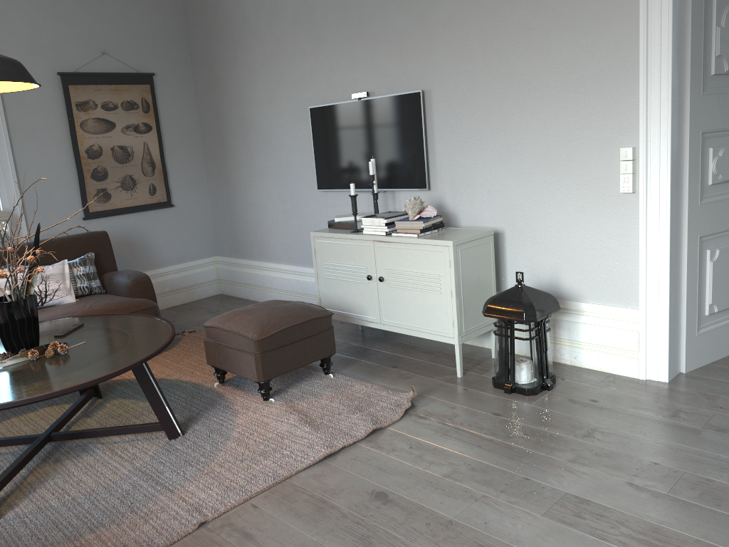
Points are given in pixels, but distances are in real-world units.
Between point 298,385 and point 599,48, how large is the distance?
91.4 inches

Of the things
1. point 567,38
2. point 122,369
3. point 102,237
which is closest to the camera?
point 122,369

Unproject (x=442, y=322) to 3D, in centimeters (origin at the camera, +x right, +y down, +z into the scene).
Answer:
(43, 29, 344)

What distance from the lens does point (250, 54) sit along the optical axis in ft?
16.3

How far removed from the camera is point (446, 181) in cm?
388

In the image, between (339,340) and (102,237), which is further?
(102,237)

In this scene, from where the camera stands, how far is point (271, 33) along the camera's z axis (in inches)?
187

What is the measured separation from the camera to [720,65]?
3.03 meters

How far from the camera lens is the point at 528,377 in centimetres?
312

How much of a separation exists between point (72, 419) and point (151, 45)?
338 cm

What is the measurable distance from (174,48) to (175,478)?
410 cm

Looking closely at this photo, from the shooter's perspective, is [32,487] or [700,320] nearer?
[32,487]

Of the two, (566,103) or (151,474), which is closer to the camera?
(151,474)

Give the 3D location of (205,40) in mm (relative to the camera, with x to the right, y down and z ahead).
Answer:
(-1354, -1950, 5374)

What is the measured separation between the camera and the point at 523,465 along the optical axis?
2499 millimetres

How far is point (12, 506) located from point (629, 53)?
3.32 metres

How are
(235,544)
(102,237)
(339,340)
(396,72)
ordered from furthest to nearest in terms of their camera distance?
(102,237)
(339,340)
(396,72)
(235,544)

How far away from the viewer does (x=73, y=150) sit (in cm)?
493

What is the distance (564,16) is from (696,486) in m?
2.23

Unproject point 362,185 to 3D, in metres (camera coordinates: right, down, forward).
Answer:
(-0.01, -0.58, 4.34)

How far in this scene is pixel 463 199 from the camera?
3.82m

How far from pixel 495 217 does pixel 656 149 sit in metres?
0.98

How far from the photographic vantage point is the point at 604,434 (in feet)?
8.82
